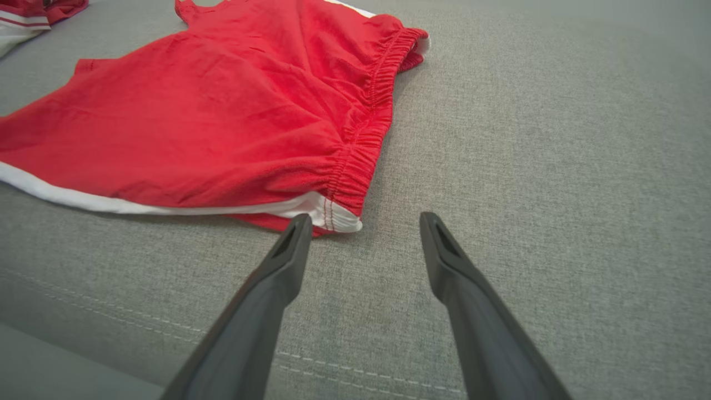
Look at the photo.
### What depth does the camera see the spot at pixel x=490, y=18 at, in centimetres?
It's about 30.0 cm away.

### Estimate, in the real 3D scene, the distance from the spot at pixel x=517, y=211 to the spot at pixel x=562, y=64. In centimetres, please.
Around 17.8 cm.

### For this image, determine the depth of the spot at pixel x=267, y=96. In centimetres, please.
About 17.4 cm from the camera.

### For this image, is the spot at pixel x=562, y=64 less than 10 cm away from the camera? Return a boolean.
False

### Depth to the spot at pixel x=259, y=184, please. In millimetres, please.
The depth is 148 mm.

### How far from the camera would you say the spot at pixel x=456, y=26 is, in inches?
Around 11.2 in.

